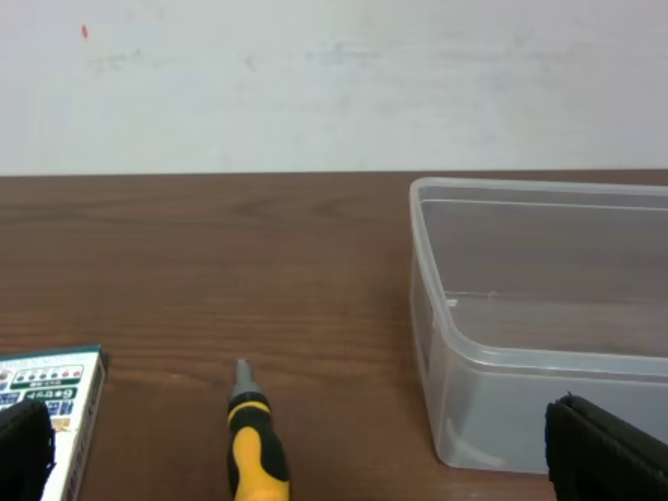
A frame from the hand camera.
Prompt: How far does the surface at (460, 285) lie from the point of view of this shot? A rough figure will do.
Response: About 39 cm

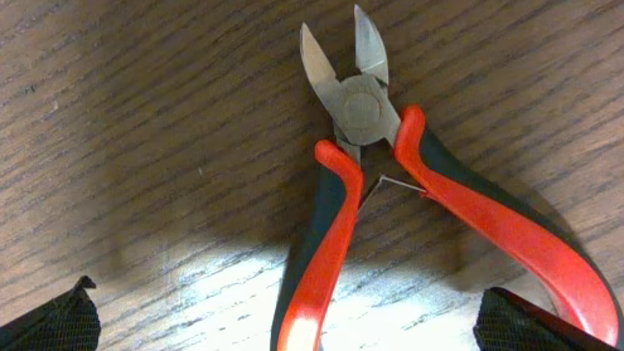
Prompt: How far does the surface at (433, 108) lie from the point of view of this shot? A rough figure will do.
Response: About 10 cm

